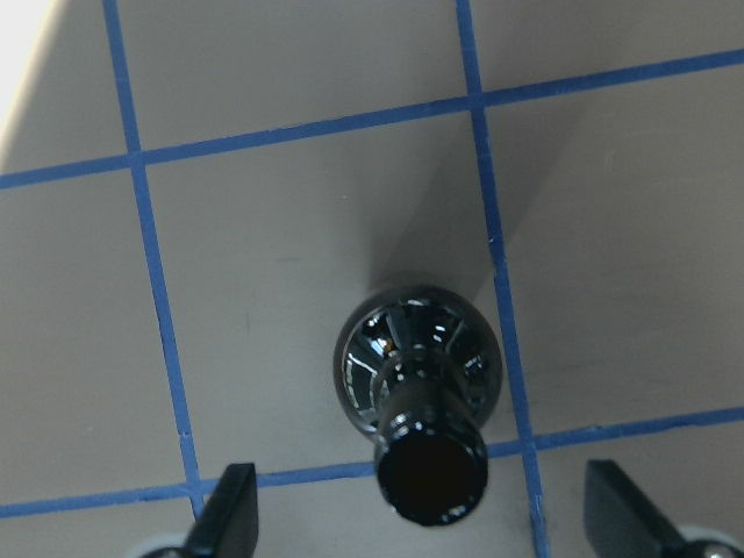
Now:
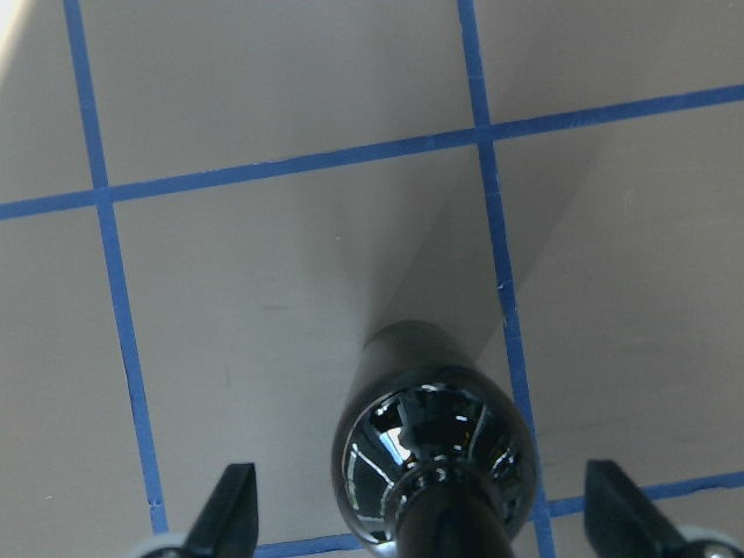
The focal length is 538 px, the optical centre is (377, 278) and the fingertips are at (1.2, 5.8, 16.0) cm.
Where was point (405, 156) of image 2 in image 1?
[404, 121]
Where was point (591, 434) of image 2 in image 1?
[572, 375]
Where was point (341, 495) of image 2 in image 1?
[345, 402]
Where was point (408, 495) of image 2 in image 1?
[389, 380]
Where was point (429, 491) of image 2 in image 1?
[410, 381]
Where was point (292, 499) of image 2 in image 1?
[304, 430]
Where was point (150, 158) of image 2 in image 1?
[178, 126]
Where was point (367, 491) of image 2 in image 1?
[361, 387]
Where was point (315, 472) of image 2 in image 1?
[325, 407]
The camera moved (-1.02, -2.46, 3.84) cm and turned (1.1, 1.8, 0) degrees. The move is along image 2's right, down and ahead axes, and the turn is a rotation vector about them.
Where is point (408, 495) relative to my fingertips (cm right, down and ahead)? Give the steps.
In image 1: (389, 380)
Lens distortion: small
Without the rotation = (389, 380) rotated by (-1.1, -1.8, 0) degrees = (372, 391)
Shift in y = 391 − 495 = -104 px
Pixels from centre = 391 − 278 = 113 px
Depth = (focal length × move down − pixels from centre × move ahead) / shift = (538 × (-2.46) − 113 × 3.84) / (-104) = (-1323.48 − 433.92) / (-104) = -1757.4 / (-104) = 16.9 cm
Right of the camera = (x − centre x) × depth / focal length = (408 − 377) × 16.9 / 538 = 1.0 cm
Down from the camera = (y − centre y) × depth / focal length = (495 − 278) × 16.9 / 538 = 6.8 cm
From the fingertips = (right, down, depth) − fingertips = (1.0, 6.8, 16.9) − (1.2, 5.8, 16.0) = (-0.2, 1.0, 0.9) cm
Would the fingertips close on that exact spot? maybe
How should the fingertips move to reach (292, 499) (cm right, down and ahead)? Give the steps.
In image 1: (304, 430)
Lens distortion: small
Without the rotation = (304, 430) rotated by (-1.1, -1.8, 0) degrees = (286, 442)
Shift in y = 442 − 499 = -57 px
Pixels from centre = 442 − 278 = 164 px
Depth = (focal length × move down − pixels from centre × move ahead) / shift = (538 × (-2.46) − 164 × 3.84) / (-57) = (-1323.48 − 629.76) / (-57) = -1953.24 / (-57) = 34.3 cm
Right of the camera = (x − centre x) × depth / focal length = (292 − 377) × 34.3 / 538 = -5.4 cm
Down from the camera = (y − centre y) × depth / focal length = (499 − 278) × 34.3 / 538 = 14.1 cm
From the fingertips = (right, down, depth) − fingertips = (-5.4, 14.1, 34.3) − (1.2, 5.8, 16.0) = (-6.6, 8.3, 18.3) cm
Would the fingertips close on that exact spot? no
